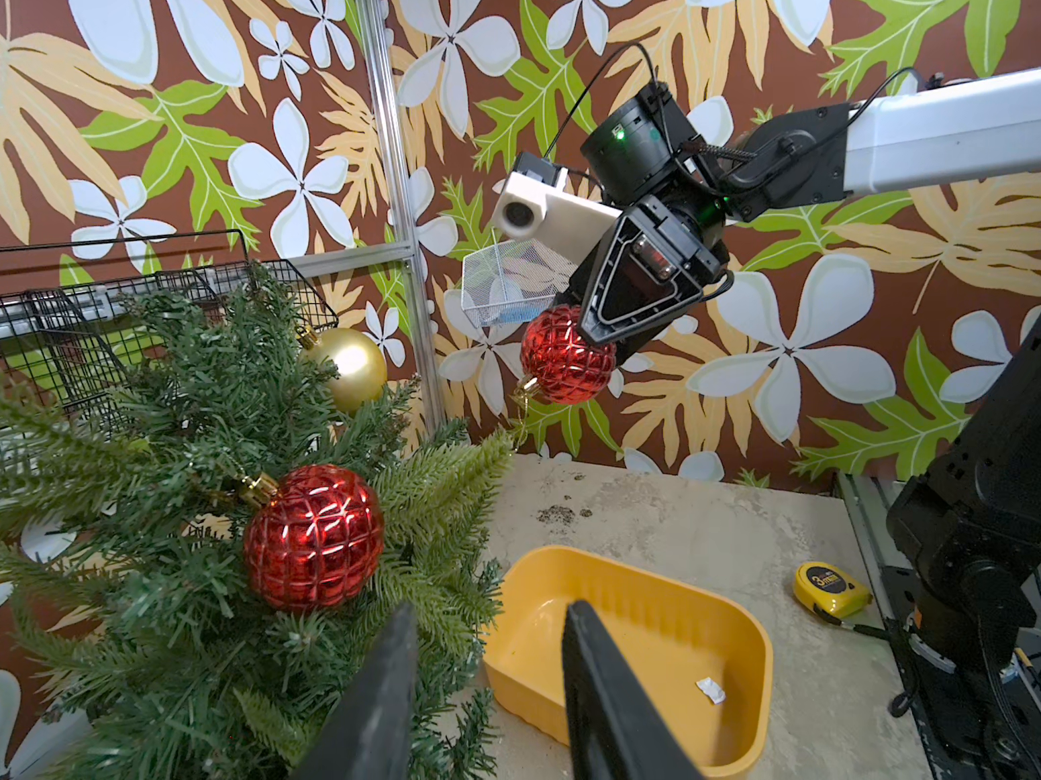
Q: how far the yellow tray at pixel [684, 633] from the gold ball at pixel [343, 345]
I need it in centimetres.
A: 42.1 cm.
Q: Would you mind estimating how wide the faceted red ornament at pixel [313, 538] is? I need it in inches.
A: 1.9 in.
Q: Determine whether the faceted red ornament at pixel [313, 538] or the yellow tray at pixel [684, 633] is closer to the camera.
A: The faceted red ornament.
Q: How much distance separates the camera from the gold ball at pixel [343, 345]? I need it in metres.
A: 0.279 m.
